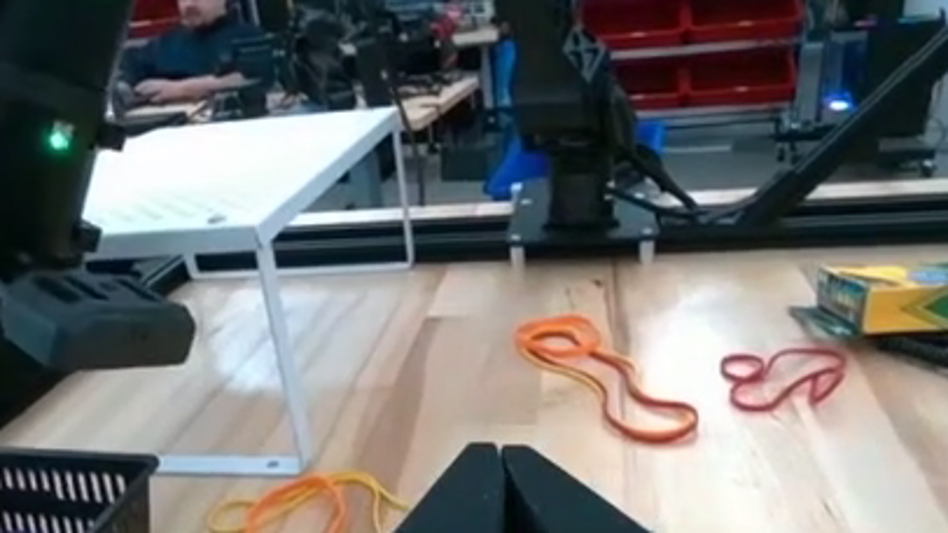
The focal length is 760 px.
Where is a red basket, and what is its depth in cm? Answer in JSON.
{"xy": [732, 15], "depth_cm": 349.5}
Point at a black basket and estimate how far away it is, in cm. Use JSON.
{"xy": [61, 496], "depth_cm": 34.5}
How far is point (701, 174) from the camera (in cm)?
316.3
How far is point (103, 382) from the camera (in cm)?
53.5
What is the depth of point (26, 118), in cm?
25.4
